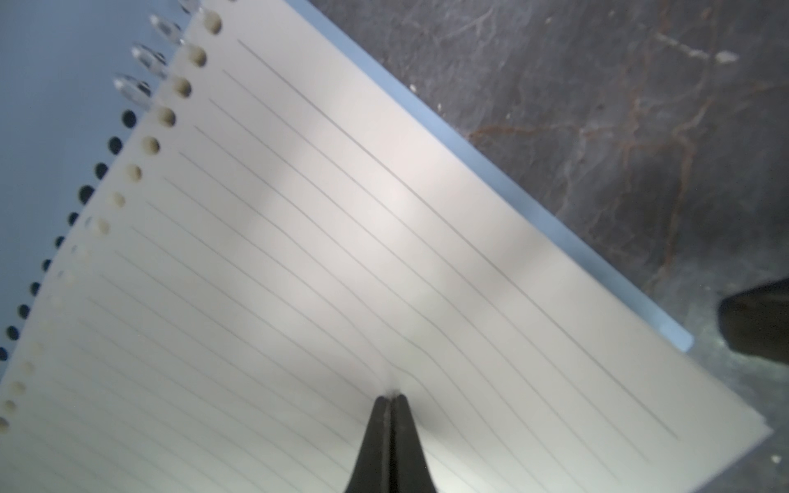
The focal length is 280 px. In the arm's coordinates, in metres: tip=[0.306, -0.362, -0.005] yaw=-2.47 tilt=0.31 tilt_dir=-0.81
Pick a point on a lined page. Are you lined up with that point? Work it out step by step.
Lined page: at (291, 268)
Where the gripper would land: (392, 404)
Gap right in the picture ≈ -0.032 m
Gap up in the picture ≈ 0.045 m
Picture right, in the arm's axes = (cos(yaw), sin(yaw)) = (cos(-2.47), sin(-2.47)) = (-0.783, -0.622)
Picture up, in the arm's axes = (-sin(yaw), cos(yaw)) = (0.622, -0.783)
Move = gap right × picture right + gap up × picture up = -0.032 × (-0.783, -0.622) + 0.045 × (0.622, -0.783) = (0.053, -0.015) m
New position = tip + move = (0.306, -0.362) + (0.053, -0.015) = (0.359, -0.377) m
Distance to move = √(0.053² + (-0.015)²) = 0.055 m
Lined up (within 0.02 m)? 0.055 ≥ 0.02, so no
